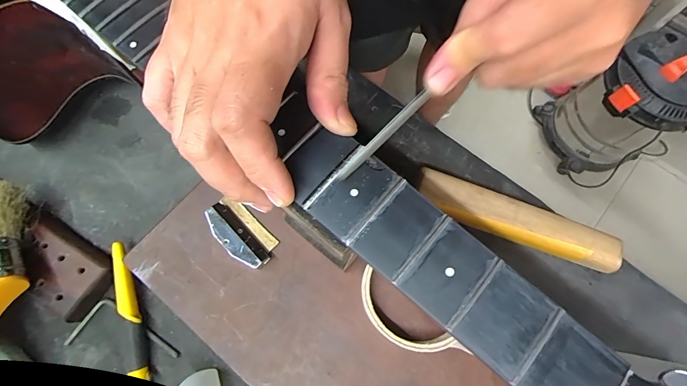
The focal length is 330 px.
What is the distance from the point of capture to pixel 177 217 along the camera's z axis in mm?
280

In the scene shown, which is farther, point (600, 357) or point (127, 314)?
point (127, 314)

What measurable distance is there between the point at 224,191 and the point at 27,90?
0.769ft

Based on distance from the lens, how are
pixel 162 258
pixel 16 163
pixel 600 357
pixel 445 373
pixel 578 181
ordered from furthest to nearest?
pixel 578 181
pixel 16 163
pixel 162 258
pixel 445 373
pixel 600 357

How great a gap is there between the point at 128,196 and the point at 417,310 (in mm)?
277

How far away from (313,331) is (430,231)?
0.14 metres

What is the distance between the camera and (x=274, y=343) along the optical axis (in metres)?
0.25

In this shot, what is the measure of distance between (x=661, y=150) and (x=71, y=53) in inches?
59.78

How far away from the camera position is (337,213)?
0.17 meters

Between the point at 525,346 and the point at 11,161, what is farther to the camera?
the point at 11,161

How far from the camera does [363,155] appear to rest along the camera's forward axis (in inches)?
7.14

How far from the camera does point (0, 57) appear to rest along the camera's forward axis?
248 mm

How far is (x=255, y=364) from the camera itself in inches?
9.76

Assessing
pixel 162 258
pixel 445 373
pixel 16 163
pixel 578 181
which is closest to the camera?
pixel 445 373

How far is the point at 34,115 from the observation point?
286 mm

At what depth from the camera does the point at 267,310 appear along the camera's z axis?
258 mm

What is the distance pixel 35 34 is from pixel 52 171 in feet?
0.41

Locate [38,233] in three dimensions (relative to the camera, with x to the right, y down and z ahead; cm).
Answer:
(-25.2, 3.4, 27.6)

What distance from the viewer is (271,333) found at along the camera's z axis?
254 millimetres

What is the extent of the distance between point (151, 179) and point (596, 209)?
125.8cm

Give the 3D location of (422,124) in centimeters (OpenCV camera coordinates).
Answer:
(7.9, -6.8, 33.2)

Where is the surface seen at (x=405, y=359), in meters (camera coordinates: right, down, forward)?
(0.046, 0.124, 0.248)

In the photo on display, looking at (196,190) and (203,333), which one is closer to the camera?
(203,333)
